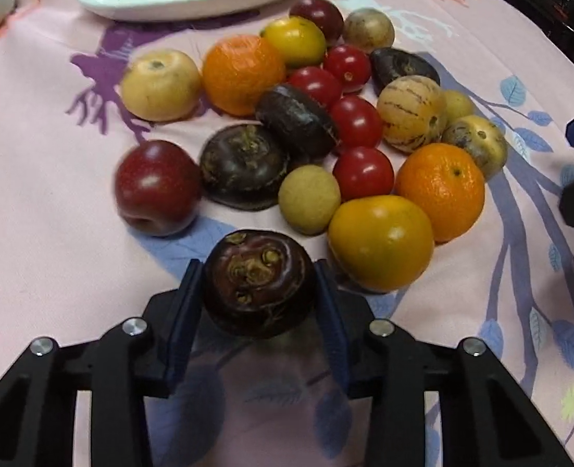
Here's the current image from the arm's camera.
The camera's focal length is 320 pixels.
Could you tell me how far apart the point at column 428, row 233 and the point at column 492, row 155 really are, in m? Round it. About 0.07 meters
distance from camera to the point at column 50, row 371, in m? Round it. About 0.06 meters
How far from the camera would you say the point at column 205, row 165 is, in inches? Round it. About 5 inches
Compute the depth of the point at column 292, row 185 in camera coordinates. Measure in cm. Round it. About 13 centimeters
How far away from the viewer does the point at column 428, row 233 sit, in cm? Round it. About 12 centimeters
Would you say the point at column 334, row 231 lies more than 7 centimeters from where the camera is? Yes
